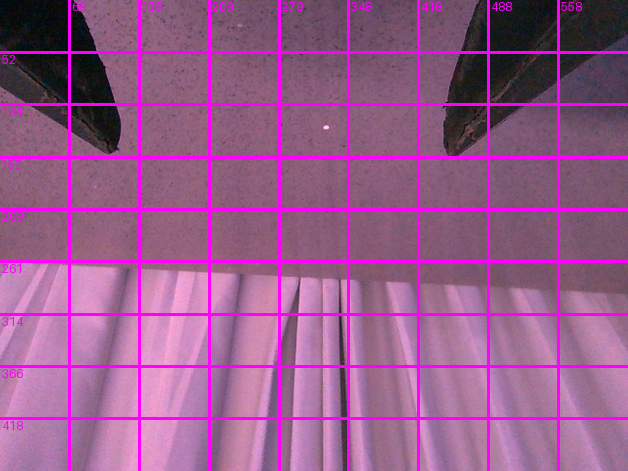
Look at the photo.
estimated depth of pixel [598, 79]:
35 centimetres
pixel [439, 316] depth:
72 centimetres
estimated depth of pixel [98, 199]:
48 centimetres
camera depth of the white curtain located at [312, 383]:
57 centimetres
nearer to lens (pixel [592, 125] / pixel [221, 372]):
pixel [592, 125]
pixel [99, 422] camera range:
52 centimetres
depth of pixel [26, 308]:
56 centimetres
